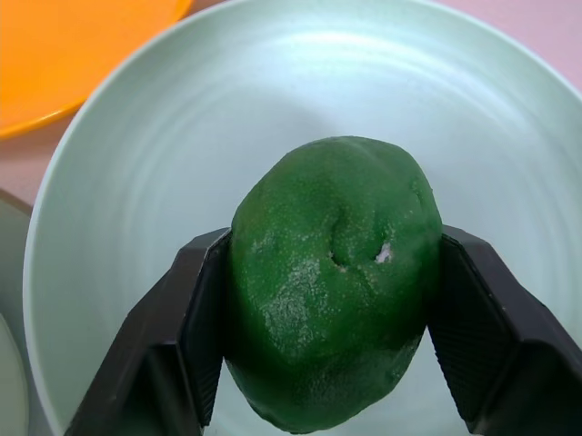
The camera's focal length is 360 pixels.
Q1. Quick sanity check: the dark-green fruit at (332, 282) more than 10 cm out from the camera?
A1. Nope

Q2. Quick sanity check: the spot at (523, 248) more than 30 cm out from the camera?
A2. Nope

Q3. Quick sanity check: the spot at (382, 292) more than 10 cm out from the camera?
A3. Nope

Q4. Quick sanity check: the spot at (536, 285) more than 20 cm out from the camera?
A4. Nope

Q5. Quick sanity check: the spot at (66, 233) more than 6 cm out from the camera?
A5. Yep

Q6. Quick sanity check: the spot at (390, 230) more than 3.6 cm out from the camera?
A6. Yep

